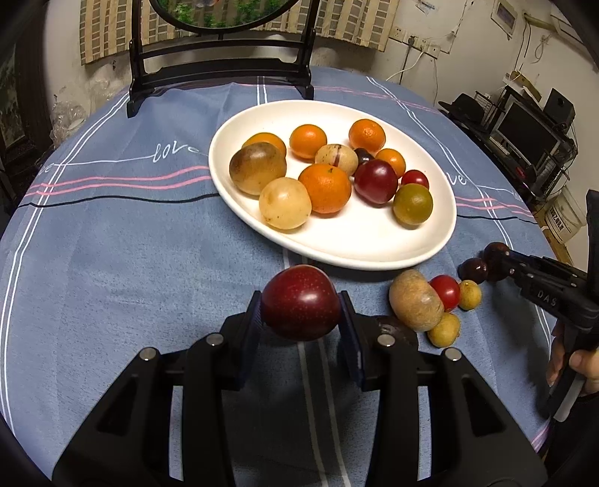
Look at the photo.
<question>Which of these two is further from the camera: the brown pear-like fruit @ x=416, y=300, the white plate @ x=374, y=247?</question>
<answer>The white plate</answer>
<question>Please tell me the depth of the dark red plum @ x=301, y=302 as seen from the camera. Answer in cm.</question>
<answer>9.5 cm</answer>
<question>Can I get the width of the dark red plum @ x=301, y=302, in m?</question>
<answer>0.036 m</answer>
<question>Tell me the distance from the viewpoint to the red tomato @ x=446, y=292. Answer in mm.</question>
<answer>144 mm</answer>
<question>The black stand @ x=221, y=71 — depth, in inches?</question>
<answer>13.6 in</answer>
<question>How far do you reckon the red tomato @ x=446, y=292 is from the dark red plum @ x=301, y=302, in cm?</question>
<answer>12.1 cm</answer>
